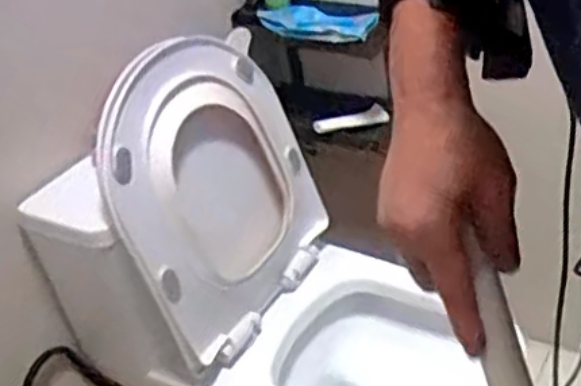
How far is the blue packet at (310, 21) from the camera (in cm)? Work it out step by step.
Edge pixels: (256, 13), (379, 23)
Physical span ≈ 21.9 cm
Apparent span = sqrt((379 - 256)^2 + (23 - 13)^2) = 123 px
Focal length ≈ 790 px
Distance from the camera = focal length * physical span / apparent span = 790 * 21.9 / 123 = 140.7 cm
